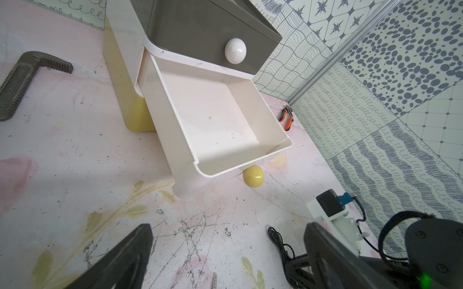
1. Find the displacement vector from the gripper fingertips to the white knob, in m, with components along the camera axes, x right, y down, z forward.
(0.009, -0.161, 0.111)
